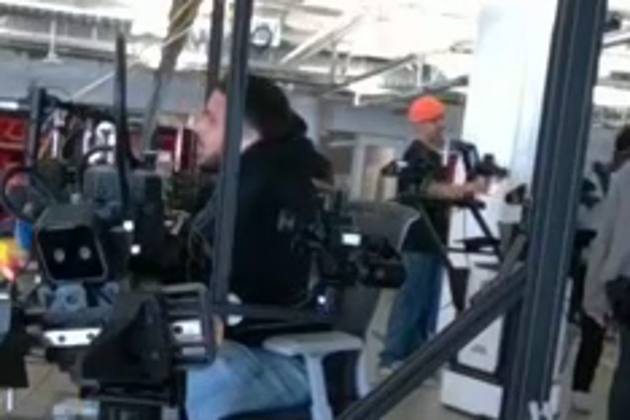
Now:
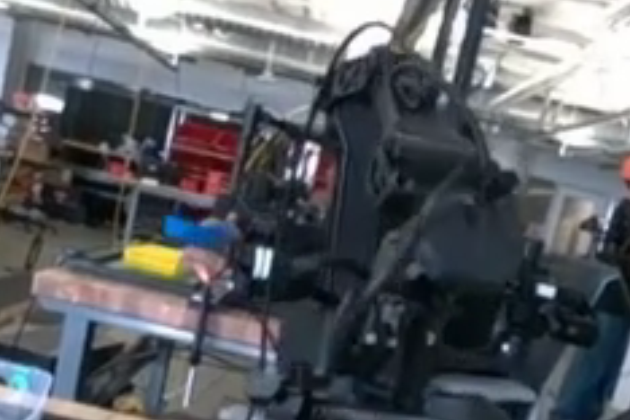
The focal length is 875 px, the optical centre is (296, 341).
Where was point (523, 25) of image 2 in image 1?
out of view
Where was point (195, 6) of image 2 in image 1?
out of view
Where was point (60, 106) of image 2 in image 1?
out of view
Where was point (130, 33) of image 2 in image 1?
out of view
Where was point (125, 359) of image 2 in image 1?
out of view
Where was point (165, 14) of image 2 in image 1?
out of view
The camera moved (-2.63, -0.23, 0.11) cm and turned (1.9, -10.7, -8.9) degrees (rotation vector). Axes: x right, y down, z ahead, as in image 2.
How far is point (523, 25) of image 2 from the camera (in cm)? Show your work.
In image 1: out of view, so can't triangulate
Estimated depth ≈ 491.8 cm
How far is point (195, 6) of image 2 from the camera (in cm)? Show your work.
In image 1: out of view, so can't triangulate
Estimated depth ≈ 502.1 cm
